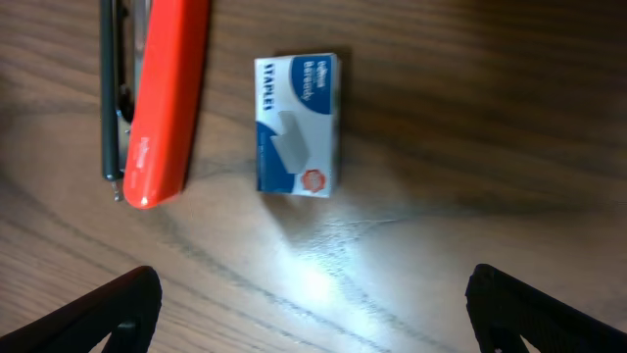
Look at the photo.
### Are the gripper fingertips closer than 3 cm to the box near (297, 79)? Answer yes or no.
No

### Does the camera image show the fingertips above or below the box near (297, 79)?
Below

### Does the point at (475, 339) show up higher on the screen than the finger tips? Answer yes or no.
No

